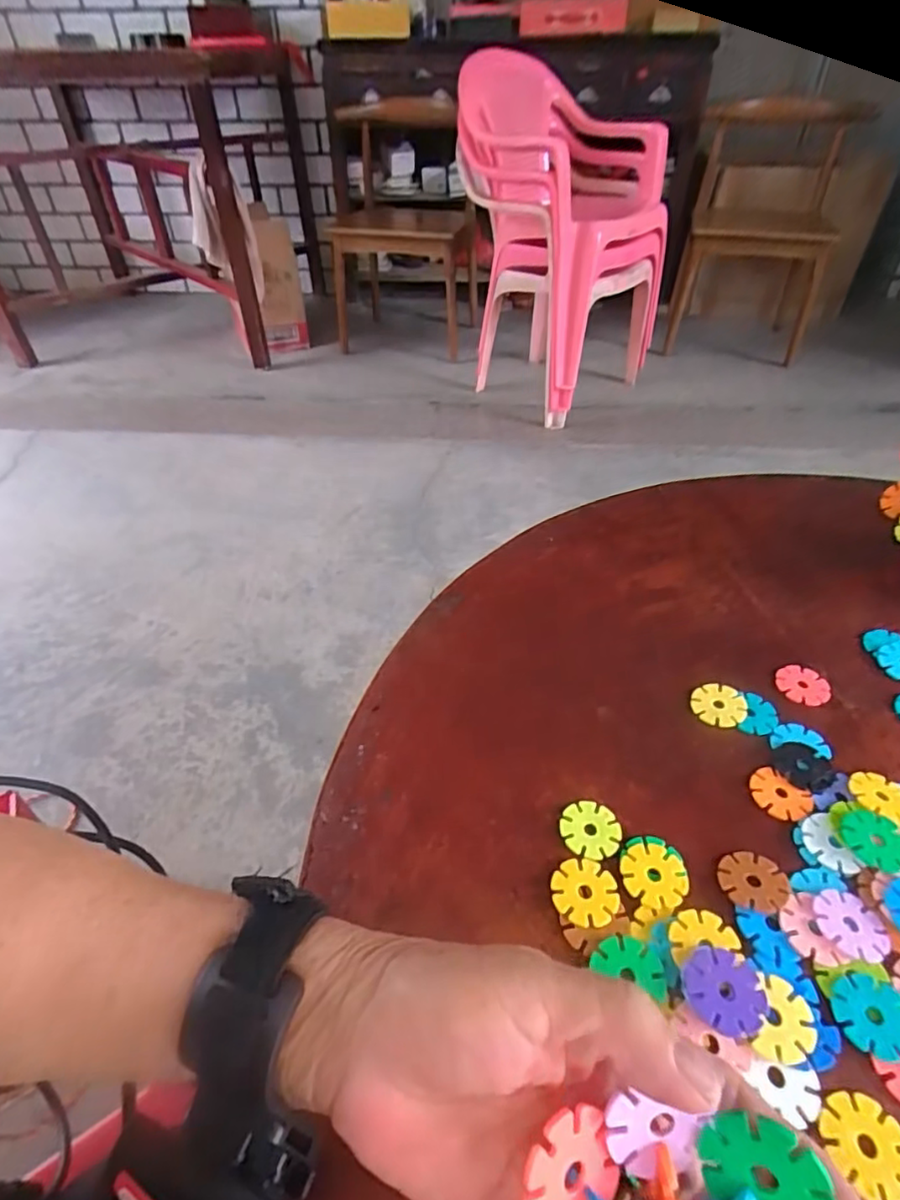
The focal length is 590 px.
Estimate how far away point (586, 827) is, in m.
0.313
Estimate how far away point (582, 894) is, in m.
0.289
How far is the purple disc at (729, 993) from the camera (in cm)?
25.5
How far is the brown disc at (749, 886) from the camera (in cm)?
29.4
